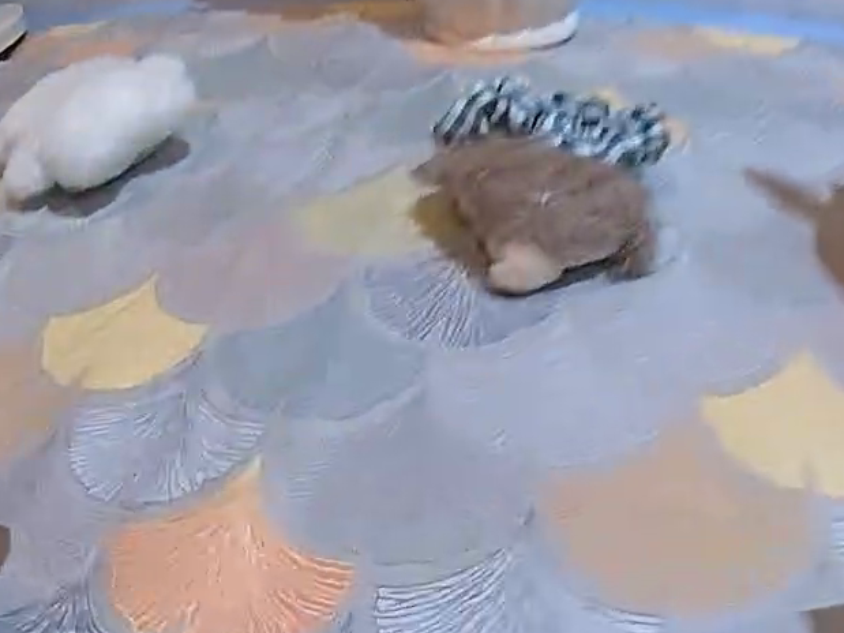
In this photo, with respect to the brown hedgehog, does the white plush appear left or right?
=> Left
In the picture, does the path from the white plush to the brown hedgehog go down or up?
=> Down
Is the brown hedgehog too wide for the fingers, given they open to 2 cm? (yes/no)
=> Yes
